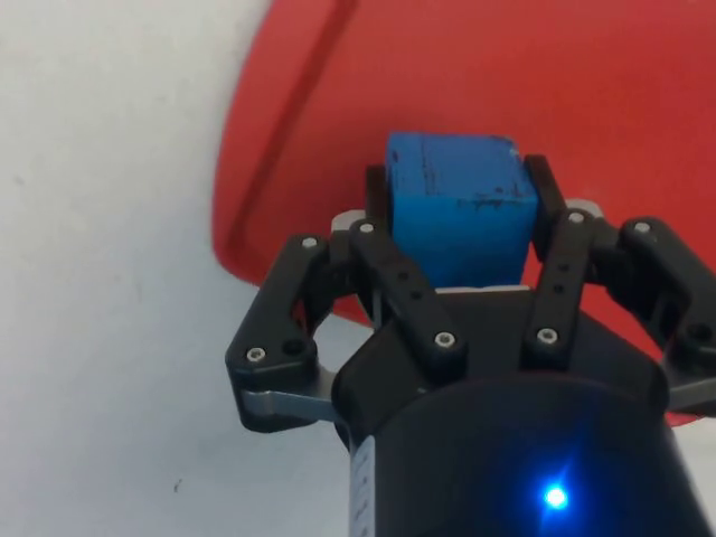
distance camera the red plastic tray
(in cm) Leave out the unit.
33.8
